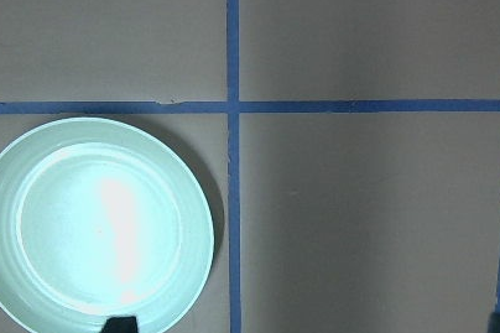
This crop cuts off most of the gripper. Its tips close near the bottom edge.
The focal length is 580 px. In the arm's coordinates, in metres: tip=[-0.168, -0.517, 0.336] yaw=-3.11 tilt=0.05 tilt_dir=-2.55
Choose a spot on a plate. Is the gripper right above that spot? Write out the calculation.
Plate: pixel (93, 223)
Spot straight below the gripper: (274, 165)
Offset right in the picture ≈ -0.156 m
Offset up in the picture ≈ -0.045 m
Picture right, in the arm's axes = (cos(yaw), sin(yaw)) = (cos(-3.11), sin(-3.11)) = (-1.000, -0.032)
Picture up, in the arm's axes = (-sin(yaw), cos(yaw)) = (0.032, -1.000)
Move = offset right × picture right + offset up × picture up = -0.156 × (-1.000, -0.032) + (-0.045) × (0.032, -1.000) = (0.155, 0.050) m
Goal = tip + move = (-0.168, -0.517) + (0.155, 0.050) = (-0.013, -0.467) m
Length of the move = √(0.155² + 0.050²) = 0.163 m
Lined up (within 0.02 m)? 0.163 ≥ 0.02, so no
